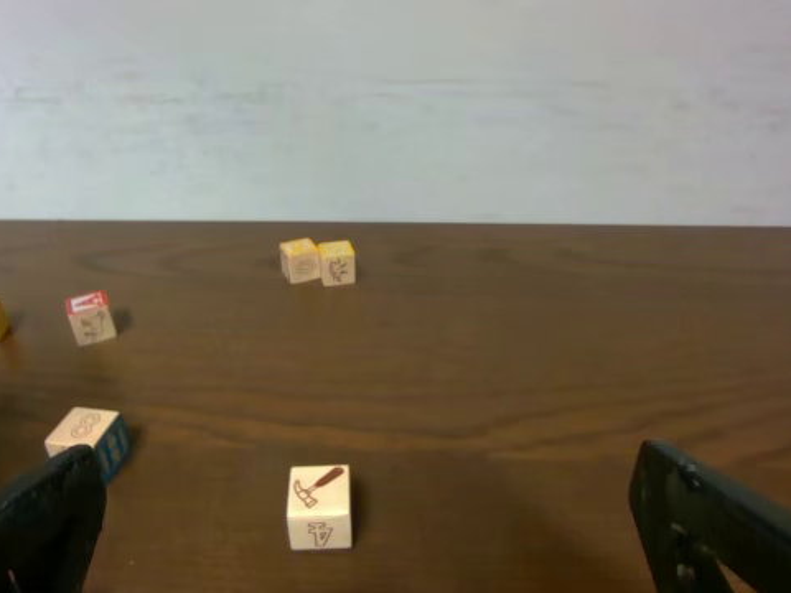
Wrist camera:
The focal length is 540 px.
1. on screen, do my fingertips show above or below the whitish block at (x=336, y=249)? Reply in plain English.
In the image, the fingertips are below the whitish block at (x=336, y=249).
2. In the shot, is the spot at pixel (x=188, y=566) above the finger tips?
No.
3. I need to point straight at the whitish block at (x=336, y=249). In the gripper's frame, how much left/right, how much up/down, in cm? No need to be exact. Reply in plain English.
The sideways and vertical offset from the gripper's axis to the whitish block at (x=336, y=249) is 2 cm left and 9 cm down.
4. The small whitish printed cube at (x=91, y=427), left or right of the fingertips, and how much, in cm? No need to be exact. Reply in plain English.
For the fingers to line up with the small whitish printed cube at (x=91, y=427), the hand should shift 15 cm left.
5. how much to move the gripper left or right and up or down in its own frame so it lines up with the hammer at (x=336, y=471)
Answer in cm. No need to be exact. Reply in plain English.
The alignment correction needed for the hammer at (x=336, y=471) in the gripper's own frame is 1 cm left and 12 cm down.
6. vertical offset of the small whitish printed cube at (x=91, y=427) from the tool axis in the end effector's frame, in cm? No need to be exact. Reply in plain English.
In the tool frame, the vertical correction needed to align with the small whitish printed cube at (x=91, y=427) is 12 cm down.
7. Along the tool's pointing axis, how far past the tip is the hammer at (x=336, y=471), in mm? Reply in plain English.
In the gripper's forward direction, the gap from the tips to the hammer at (x=336, y=471) measures 135 mm.
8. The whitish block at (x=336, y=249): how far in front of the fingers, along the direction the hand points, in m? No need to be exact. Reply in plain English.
The forward offset of the whitish block at (x=336, y=249) from the gripper's fingertips along the gripper's pointing direction is 0.39 m.
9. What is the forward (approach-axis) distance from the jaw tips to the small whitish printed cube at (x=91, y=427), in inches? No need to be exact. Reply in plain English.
The remaining forward travel before the fingers are even with the small whitish printed cube at (x=91, y=427) is 7 in.
